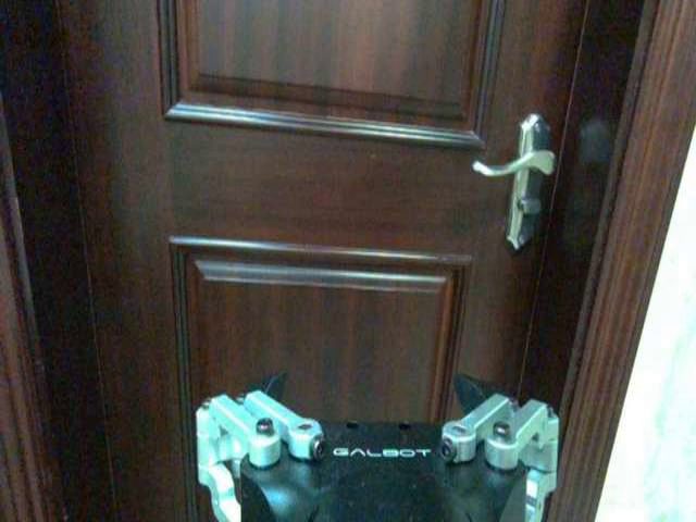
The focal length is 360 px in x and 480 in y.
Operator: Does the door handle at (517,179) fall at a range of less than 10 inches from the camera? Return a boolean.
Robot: False
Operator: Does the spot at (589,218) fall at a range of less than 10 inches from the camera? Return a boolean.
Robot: False
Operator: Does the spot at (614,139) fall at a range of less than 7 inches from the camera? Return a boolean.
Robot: False
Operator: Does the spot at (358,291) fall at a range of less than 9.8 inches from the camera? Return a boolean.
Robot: False
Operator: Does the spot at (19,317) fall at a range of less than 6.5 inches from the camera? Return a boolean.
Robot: False
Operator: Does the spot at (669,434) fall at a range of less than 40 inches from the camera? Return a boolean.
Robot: True
